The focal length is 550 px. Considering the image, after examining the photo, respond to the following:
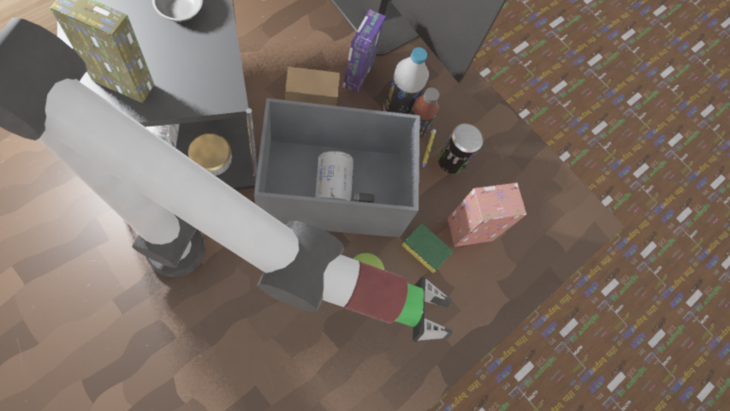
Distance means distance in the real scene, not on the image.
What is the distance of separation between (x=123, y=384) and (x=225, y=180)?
43.3 centimetres

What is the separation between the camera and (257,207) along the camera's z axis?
27.18 inches

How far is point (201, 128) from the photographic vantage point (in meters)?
1.18

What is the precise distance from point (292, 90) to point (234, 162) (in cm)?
19.5

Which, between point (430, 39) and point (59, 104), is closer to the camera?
point (59, 104)

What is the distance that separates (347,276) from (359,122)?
18.65 inches

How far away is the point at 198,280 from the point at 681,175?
2165 mm

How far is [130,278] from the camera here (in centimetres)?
107.3

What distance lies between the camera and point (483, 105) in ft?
4.35

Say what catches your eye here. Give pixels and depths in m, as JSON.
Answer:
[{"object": "sponge", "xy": [427, 247], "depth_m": 1.152}, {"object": "box", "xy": [363, 50], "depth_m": 1.141}, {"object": "bottle", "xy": [425, 109], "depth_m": 1.157}]

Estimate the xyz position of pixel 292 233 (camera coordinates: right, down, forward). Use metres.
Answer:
(-0.094, 0.036, 0.711)

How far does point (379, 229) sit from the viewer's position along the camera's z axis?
1.14 meters

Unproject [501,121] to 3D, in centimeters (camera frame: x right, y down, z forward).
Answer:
(32.3, -20.0, 131.9)

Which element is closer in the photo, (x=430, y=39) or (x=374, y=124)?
(x=374, y=124)

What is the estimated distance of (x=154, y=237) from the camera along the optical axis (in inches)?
36.47

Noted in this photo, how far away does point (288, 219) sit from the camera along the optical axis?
1.11 metres

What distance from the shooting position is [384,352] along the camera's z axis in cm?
109.4

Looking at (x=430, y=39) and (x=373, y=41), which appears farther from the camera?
(x=430, y=39)
